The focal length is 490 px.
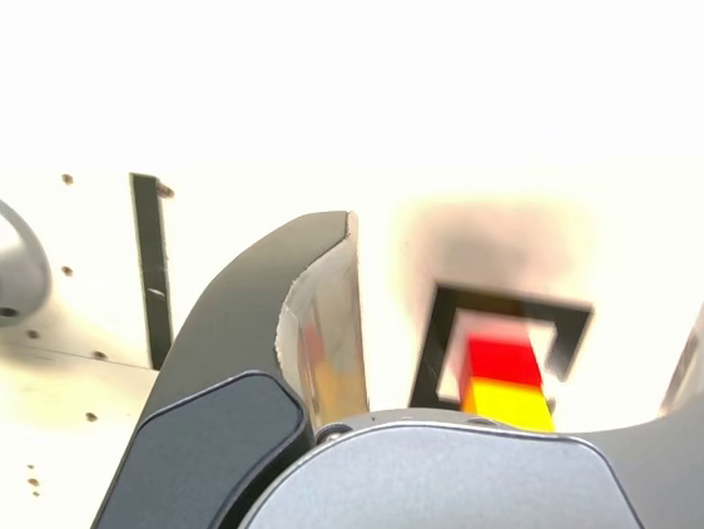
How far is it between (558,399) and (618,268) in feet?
0.332

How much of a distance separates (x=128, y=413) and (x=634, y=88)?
1.321ft

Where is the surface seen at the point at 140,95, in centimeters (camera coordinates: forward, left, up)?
(26.9, 11.7, 9.4)

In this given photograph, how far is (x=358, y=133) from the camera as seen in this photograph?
26.5cm

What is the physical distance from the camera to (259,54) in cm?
25.3

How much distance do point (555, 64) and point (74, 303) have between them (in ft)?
1.103

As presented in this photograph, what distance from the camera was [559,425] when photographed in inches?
13.35

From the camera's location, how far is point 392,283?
30.4 centimetres

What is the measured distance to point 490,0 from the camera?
22.9 centimetres

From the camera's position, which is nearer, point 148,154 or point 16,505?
point 148,154

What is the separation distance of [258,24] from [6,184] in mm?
193

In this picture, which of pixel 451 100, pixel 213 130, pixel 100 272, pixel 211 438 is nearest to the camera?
pixel 211 438

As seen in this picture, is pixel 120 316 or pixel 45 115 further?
pixel 120 316

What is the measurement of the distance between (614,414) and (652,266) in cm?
11.2

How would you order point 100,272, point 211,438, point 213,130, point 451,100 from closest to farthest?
point 211,438, point 451,100, point 213,130, point 100,272

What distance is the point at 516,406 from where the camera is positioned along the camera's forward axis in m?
0.268

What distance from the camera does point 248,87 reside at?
0.261m

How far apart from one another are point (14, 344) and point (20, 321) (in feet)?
0.133

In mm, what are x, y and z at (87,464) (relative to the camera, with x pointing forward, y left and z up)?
(419, 228, -172)

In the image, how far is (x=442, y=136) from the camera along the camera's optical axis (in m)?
0.261

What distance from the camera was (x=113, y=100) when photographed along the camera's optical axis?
0.895ft

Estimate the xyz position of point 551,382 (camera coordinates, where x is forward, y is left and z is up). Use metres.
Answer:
(0.323, -0.133, -0.079)
